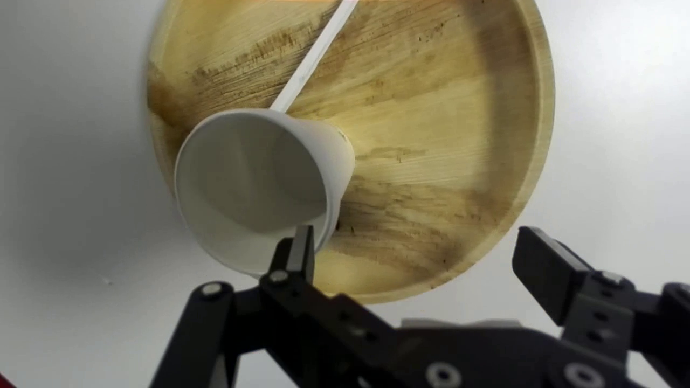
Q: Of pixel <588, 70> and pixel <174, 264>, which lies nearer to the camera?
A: pixel <588, 70>
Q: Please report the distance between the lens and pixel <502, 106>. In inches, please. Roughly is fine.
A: 9 inches
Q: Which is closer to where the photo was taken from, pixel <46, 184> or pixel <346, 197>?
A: pixel <346, 197>
